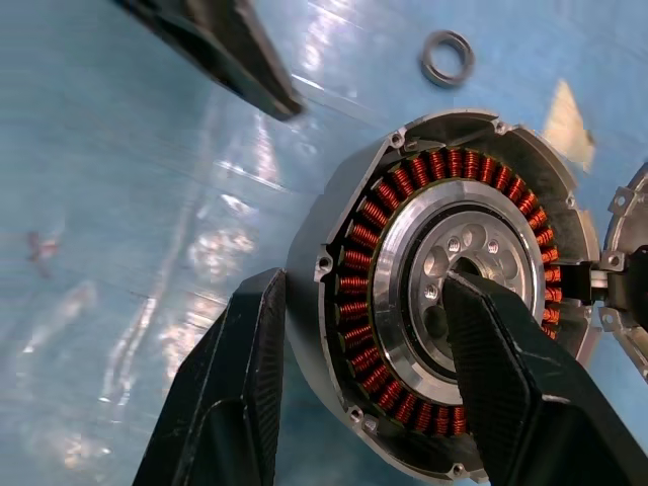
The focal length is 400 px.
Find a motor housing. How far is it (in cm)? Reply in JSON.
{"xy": [350, 218], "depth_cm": 10.0}
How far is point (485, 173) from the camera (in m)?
0.110
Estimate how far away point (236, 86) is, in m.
0.098
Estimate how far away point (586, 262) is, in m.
0.117
